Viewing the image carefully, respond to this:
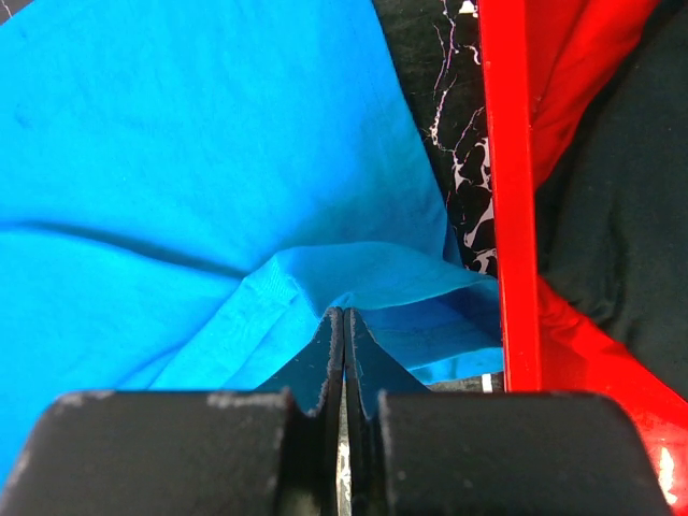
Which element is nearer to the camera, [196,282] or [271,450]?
[271,450]

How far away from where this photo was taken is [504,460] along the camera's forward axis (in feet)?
0.101

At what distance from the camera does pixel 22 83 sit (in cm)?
27.0

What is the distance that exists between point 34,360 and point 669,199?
44.8cm

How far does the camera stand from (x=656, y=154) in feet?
0.518

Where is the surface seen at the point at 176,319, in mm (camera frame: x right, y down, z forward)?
(-122, 41, 298)

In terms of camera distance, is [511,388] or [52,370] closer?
[511,388]

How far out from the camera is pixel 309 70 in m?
0.226

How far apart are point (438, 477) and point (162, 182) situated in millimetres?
278

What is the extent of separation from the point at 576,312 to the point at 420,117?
12.4 centimetres

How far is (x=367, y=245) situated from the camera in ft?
0.748

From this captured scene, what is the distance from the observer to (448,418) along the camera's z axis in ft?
0.108

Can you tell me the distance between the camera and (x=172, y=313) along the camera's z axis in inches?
11.72

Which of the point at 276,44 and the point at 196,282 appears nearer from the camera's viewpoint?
the point at 276,44

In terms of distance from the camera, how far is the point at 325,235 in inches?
10.02

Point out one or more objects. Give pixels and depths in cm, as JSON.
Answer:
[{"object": "blue shirt", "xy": [195, 141], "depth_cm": 25.5}]

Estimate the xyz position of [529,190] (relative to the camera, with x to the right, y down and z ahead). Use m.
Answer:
(0.065, -0.026, 0.150)

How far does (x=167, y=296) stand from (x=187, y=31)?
0.169m
